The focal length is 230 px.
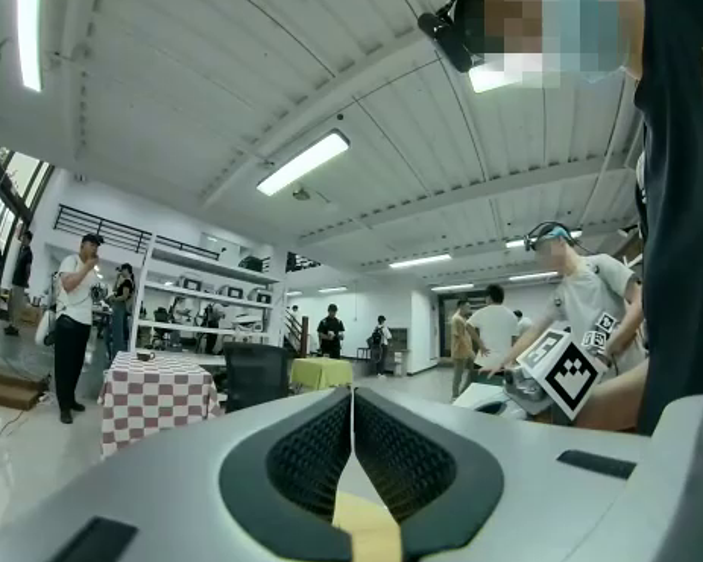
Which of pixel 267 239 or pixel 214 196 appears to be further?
pixel 267 239

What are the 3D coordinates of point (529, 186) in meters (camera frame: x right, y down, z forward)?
(2.194, -1.182, 2.296)

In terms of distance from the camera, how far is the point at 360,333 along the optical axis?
5699 millimetres

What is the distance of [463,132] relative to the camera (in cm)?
194.3

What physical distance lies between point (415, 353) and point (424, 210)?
11.898 feet

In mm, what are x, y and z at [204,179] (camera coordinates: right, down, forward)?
(-2058, -1416, 2740)

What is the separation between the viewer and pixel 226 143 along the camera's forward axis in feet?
7.062

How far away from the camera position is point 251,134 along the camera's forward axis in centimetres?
206.0

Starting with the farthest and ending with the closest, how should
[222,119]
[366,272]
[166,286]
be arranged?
1. [366,272]
2. [166,286]
3. [222,119]

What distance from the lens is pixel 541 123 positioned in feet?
5.233

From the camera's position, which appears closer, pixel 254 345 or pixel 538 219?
pixel 254 345

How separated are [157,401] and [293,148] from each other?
8.488 feet

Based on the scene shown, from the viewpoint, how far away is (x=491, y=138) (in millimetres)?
1947

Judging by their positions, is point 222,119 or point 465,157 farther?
point 465,157

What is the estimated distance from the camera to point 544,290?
487.6 centimetres

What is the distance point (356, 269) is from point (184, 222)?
6.631m

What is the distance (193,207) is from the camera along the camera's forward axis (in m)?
3.055

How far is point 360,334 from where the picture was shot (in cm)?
569.3

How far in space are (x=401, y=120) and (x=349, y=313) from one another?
464.0cm

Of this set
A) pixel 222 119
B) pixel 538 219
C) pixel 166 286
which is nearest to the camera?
pixel 222 119

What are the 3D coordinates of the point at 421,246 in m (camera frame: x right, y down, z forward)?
(1.522, -0.749, 4.842)

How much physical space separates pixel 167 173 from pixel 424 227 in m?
4.161

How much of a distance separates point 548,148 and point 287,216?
12.738 ft
